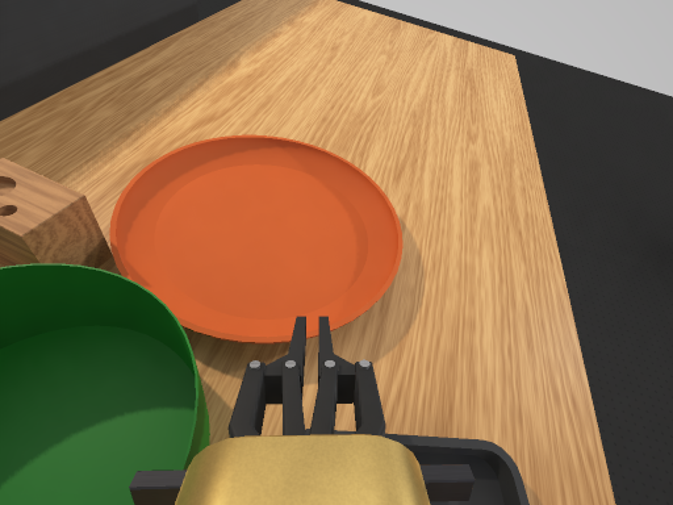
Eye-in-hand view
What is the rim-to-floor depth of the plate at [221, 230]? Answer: 18 millimeters.
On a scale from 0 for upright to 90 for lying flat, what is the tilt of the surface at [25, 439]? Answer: 90 deg.
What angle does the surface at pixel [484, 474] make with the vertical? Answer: 90 deg.
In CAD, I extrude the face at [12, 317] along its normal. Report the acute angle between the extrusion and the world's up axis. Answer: 89 deg.
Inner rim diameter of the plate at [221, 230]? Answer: 227 millimeters.
